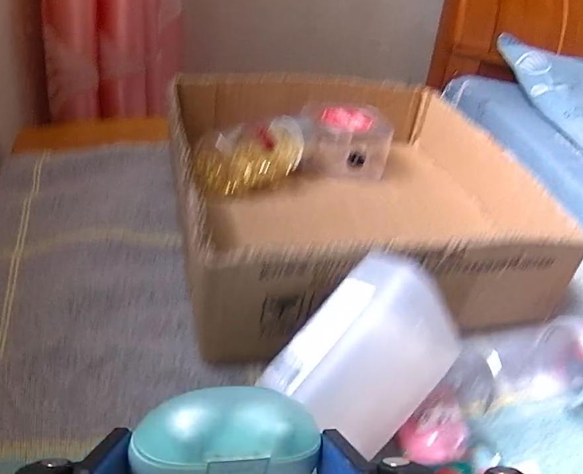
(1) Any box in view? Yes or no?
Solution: Yes.
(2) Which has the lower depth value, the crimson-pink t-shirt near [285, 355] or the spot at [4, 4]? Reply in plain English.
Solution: I can't find the crimson-pink t-shirt in this picture.
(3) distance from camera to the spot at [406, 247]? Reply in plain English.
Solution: The camera sees the spot at [406, 247] at a depth of 9.3 in.
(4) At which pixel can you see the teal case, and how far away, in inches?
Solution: [222, 457], 4.5 in
